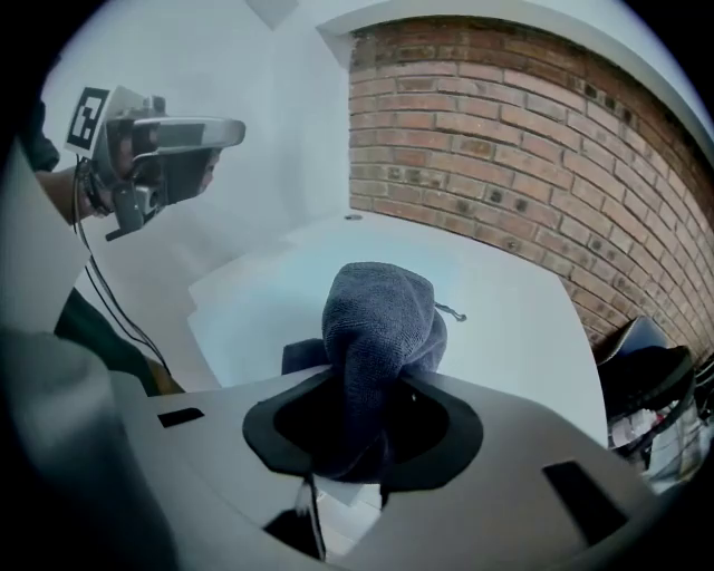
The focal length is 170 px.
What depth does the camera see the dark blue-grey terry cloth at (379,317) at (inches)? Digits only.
3.4
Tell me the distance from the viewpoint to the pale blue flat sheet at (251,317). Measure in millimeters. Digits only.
243
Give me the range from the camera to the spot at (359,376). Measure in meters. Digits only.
0.078
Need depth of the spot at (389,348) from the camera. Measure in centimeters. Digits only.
7.9
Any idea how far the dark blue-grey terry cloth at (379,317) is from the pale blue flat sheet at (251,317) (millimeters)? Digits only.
247
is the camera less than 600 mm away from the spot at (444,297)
Yes
